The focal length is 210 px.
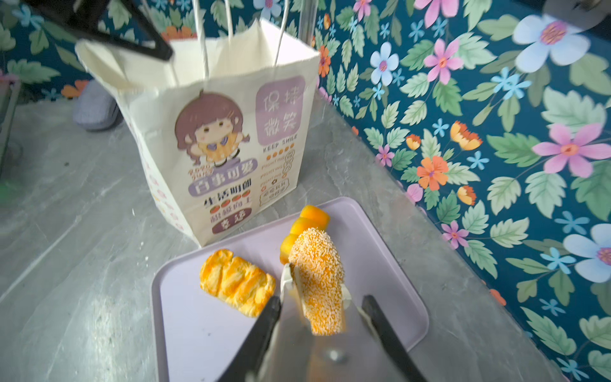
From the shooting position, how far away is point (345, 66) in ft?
2.065

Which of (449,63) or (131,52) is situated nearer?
(131,52)

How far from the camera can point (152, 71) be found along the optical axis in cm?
23.0

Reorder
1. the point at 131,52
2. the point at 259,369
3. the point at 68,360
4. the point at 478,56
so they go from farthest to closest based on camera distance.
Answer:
the point at 478,56 > the point at 68,360 > the point at 131,52 > the point at 259,369

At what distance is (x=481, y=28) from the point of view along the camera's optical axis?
351 millimetres

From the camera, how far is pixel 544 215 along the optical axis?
0.346m

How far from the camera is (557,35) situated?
0.286m

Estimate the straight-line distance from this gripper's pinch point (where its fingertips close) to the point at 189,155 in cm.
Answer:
20.3

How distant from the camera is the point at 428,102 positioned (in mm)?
458

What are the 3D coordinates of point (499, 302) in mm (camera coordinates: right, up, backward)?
(377, -223, -437)

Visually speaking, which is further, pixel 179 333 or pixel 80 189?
pixel 80 189

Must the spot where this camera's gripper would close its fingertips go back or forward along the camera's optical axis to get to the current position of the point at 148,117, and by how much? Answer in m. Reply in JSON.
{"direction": "forward", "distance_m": 0.080}

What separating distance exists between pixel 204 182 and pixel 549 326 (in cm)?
60.8

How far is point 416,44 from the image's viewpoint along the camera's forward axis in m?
0.446

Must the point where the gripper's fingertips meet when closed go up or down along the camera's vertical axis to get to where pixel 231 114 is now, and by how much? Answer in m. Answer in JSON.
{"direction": "up", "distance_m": 0.123}

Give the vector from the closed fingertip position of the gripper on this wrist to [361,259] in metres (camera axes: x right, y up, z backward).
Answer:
(0.089, -0.082, -0.322)

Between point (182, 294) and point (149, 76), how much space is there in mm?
280

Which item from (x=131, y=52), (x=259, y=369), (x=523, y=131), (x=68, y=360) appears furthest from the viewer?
(x=523, y=131)

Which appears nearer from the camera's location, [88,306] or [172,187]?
[172,187]

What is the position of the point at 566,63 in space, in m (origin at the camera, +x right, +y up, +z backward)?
(0.338, 0.154, -0.286)

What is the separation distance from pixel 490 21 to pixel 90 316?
2.344 feet

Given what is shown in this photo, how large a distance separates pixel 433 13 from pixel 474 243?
434mm

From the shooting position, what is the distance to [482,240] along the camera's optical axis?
435mm

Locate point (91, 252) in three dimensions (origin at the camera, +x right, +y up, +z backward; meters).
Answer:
(-0.352, -0.097, -0.334)

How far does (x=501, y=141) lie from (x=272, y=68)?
39.5cm

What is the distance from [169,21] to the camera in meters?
0.544

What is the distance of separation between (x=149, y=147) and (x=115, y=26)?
0.549m
